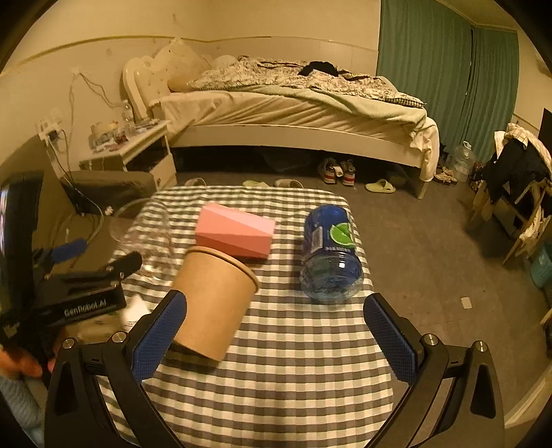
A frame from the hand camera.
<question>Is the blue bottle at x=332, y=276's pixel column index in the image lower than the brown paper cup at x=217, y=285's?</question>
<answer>no</answer>
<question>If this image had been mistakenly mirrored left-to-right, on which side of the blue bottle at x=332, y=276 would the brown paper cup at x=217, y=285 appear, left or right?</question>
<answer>right</answer>
